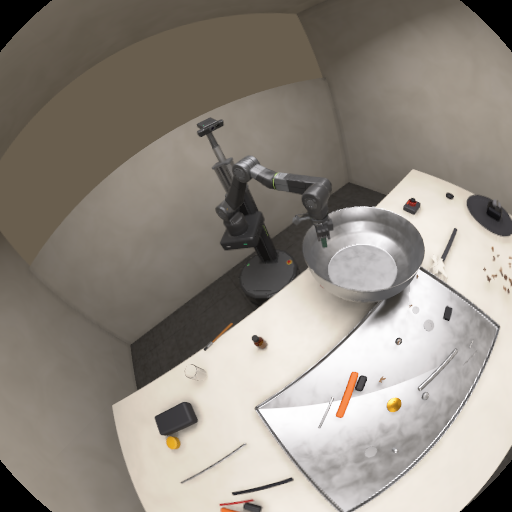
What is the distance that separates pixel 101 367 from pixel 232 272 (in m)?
1.843

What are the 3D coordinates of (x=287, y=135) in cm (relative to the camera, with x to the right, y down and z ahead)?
(33.7, -129.0, 182.4)

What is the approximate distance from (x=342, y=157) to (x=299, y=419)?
114.20 inches

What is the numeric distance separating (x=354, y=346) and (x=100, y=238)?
6.505ft

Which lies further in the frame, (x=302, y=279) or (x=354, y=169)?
(x=354, y=169)

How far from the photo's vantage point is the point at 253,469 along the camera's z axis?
0.424m

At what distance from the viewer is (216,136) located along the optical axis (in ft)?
4.936

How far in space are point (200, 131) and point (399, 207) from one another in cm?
131.0

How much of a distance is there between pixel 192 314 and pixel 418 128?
3137mm

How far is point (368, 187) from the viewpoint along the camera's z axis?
93.74 inches

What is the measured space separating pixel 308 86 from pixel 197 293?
9.071 feet

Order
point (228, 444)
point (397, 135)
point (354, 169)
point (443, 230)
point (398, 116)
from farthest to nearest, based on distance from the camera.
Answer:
1. point (354, 169)
2. point (397, 135)
3. point (398, 116)
4. point (443, 230)
5. point (228, 444)

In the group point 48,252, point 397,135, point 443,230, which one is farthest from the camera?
point 397,135

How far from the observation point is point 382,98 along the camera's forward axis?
1.284 meters

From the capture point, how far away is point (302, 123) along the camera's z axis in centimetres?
182.4

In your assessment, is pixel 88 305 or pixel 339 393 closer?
pixel 339 393

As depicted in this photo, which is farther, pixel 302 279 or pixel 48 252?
pixel 48 252

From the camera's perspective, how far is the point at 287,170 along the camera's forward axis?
2049 mm

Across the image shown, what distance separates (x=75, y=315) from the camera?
1.415 m

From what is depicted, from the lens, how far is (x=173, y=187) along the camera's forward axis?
5.083 ft

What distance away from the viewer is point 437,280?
0.627 meters

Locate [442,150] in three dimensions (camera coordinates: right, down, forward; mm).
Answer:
(1818, -1028, 1101)

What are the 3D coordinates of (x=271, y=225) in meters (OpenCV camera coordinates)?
(0.184, -0.362, 2.318)
